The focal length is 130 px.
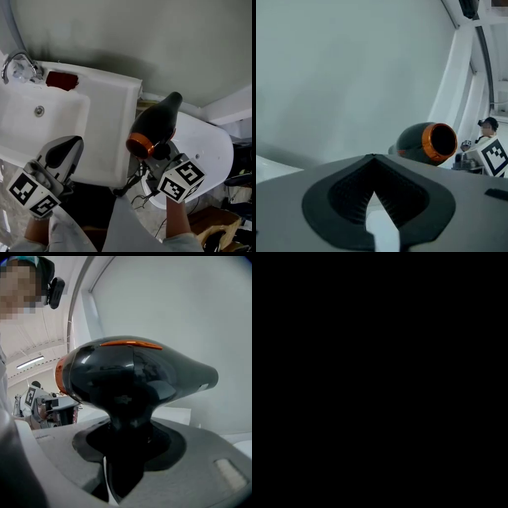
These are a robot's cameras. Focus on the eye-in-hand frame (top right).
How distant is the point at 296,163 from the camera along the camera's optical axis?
520 mm

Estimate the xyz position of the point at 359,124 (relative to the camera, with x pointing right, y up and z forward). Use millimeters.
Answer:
(-126, 5, 688)

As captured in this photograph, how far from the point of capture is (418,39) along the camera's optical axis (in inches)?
32.06

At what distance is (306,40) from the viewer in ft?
1.25

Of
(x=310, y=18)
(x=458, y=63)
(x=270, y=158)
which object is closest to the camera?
(x=310, y=18)

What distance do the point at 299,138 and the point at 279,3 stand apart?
59.3 cm

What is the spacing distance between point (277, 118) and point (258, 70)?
206 mm

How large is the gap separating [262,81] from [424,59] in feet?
3.54

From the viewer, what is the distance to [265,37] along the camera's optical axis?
0.28m

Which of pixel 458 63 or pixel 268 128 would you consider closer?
pixel 268 128

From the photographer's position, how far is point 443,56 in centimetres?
112.6

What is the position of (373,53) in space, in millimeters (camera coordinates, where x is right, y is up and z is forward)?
(-40, 397, 610)

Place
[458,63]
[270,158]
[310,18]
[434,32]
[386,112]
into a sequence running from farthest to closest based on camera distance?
[458,63] → [434,32] → [386,112] → [270,158] → [310,18]

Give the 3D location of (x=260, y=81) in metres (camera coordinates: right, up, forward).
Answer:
(-0.459, 0.142, 0.327)

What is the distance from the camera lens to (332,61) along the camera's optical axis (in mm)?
484

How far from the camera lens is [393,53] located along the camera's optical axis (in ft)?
2.28

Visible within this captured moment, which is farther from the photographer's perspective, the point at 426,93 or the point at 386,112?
the point at 426,93

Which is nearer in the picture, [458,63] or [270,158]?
[270,158]

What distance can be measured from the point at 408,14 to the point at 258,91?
1037 millimetres

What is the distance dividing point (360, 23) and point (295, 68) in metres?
0.41

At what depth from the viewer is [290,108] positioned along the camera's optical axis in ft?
1.44

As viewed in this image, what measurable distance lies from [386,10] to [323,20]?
0.43 metres

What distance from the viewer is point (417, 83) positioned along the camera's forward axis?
93.9cm
